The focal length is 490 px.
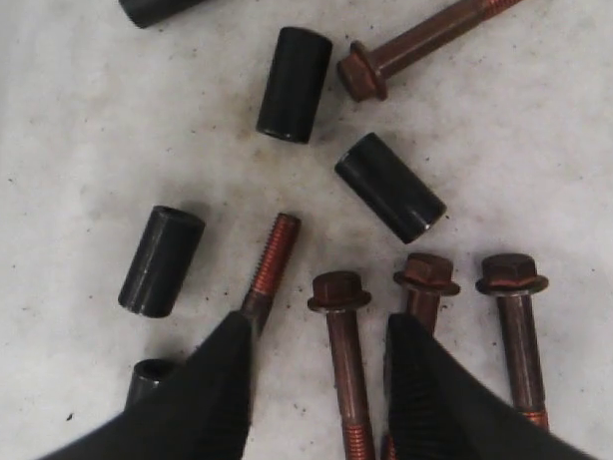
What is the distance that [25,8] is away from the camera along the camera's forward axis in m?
0.18

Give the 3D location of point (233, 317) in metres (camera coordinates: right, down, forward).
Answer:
(-0.016, 0.019, 0.110)

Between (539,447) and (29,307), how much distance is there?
0.585 feet

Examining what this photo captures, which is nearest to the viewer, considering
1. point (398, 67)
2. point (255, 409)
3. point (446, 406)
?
point (446, 406)

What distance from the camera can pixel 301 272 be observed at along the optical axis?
17.1 cm

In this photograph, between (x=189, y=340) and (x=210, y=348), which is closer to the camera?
(x=210, y=348)

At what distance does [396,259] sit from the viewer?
0.17 m

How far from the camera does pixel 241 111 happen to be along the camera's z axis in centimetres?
17.1

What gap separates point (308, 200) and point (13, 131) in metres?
0.11

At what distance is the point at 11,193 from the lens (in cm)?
18.4

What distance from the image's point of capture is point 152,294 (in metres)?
0.16

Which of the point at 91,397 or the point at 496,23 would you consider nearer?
the point at 496,23

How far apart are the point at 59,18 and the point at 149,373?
0.13 meters

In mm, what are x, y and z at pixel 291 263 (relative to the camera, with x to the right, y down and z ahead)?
(-5, 12, 172)

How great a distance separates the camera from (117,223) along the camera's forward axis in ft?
0.59

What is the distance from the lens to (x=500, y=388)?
0.16 metres

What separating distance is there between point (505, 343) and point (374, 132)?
7.9 cm

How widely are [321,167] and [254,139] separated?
26 mm

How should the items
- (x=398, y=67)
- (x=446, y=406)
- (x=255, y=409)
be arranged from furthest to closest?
(x=255, y=409) → (x=398, y=67) → (x=446, y=406)

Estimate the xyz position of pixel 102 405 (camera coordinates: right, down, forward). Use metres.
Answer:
(-0.074, 0.063, 0.184)

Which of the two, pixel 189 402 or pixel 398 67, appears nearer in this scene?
pixel 189 402

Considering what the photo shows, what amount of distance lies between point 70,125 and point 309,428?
0.14m

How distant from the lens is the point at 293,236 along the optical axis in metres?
0.16
